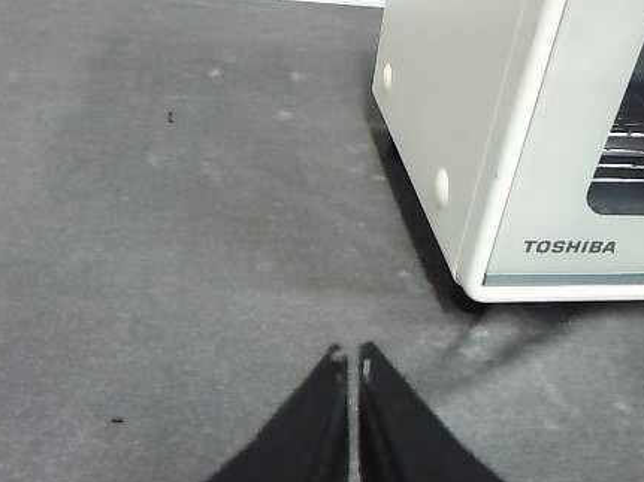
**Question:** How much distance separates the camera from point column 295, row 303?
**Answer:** Depth: 31.4 cm.

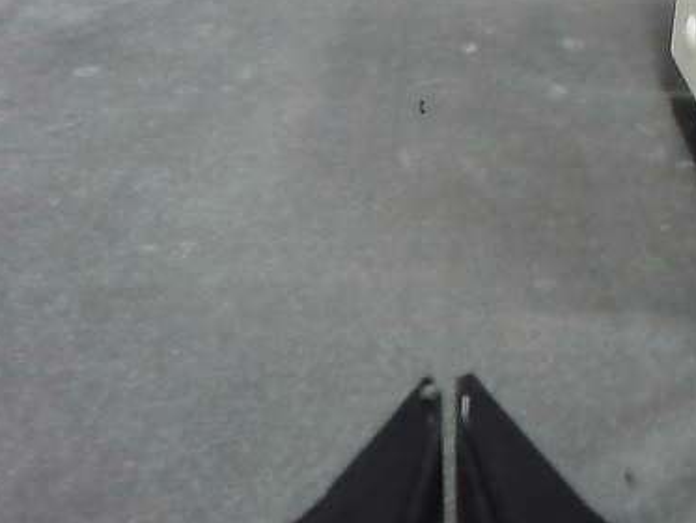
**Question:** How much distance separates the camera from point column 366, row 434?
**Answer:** Depth: 27.8 cm.

